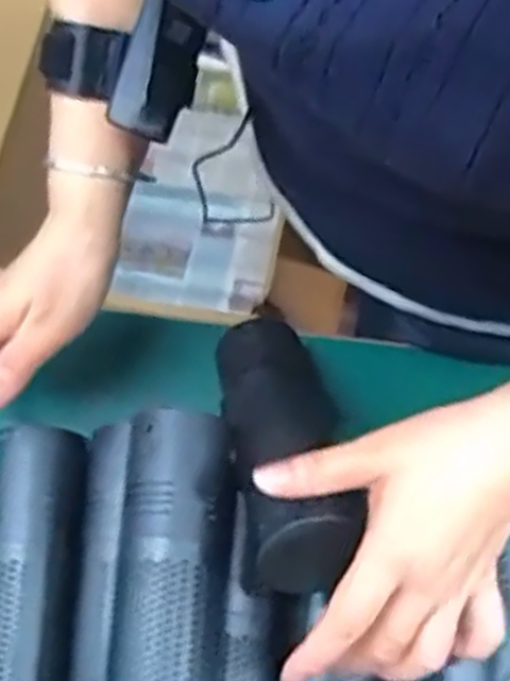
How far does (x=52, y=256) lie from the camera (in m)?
0.442

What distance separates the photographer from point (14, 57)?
1173 millimetres

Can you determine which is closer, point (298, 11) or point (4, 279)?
point (298, 11)

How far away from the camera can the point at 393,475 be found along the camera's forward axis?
1.239 feet

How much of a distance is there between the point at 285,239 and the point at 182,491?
0.583 m

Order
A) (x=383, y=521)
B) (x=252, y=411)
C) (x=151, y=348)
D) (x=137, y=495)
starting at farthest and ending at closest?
(x=151, y=348)
(x=252, y=411)
(x=137, y=495)
(x=383, y=521)

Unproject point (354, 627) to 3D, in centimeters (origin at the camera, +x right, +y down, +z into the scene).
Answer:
(4.3, 12.4, 36.6)

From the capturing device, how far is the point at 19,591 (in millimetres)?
445

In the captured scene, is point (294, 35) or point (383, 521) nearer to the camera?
point (294, 35)

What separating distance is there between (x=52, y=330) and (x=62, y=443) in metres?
0.079

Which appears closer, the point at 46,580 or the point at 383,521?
the point at 383,521

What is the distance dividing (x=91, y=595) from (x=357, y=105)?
0.304 meters

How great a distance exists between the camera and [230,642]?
431mm

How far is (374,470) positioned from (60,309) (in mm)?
181

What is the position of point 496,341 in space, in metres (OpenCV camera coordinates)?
(0.145, 0.001, 0.510)

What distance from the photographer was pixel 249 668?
0.430m

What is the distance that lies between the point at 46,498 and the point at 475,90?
1.112 feet

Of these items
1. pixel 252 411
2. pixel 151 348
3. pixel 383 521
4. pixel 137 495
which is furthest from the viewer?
pixel 151 348

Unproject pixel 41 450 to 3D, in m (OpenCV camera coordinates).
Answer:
(-0.120, 0.063, 0.476)

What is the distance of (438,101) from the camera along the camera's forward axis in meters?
0.227

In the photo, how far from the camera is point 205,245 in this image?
1.328 m

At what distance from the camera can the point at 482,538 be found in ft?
1.238

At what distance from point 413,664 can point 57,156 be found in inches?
12.11
